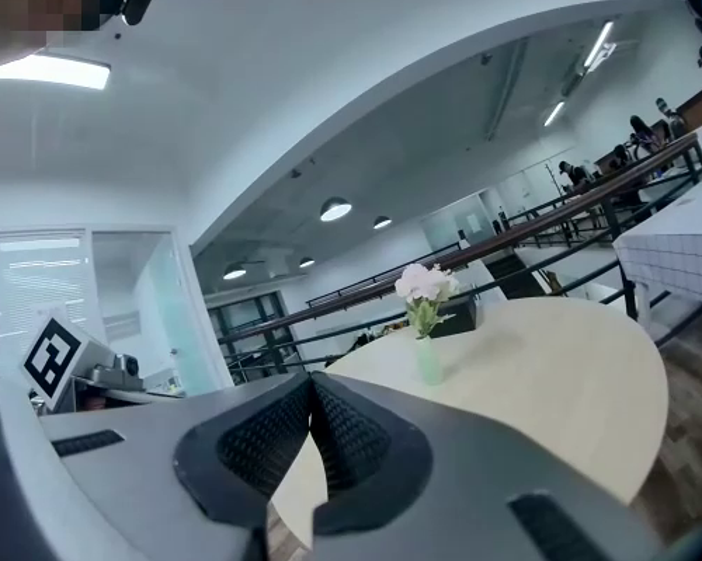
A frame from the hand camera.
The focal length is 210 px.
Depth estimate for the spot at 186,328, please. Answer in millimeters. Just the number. 1907
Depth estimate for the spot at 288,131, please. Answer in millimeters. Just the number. 1361
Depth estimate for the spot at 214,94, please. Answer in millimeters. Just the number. 1415
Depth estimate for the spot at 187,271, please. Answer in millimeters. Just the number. 1868
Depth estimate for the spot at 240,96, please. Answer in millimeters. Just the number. 1460
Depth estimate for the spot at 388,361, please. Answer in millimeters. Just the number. 757
